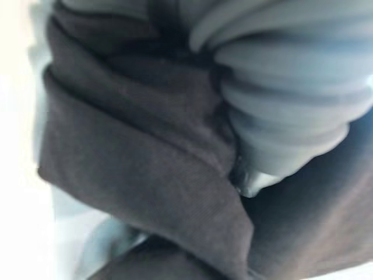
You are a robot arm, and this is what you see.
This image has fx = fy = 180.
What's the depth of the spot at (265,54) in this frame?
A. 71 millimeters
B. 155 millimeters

A

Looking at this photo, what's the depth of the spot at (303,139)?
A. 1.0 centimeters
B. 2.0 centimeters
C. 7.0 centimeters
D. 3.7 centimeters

C

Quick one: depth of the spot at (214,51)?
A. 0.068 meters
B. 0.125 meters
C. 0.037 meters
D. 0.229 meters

A

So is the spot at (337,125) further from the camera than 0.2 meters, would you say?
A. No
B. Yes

A

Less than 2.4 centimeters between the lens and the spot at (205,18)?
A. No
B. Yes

A

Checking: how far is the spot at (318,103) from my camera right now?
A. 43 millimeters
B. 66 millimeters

B

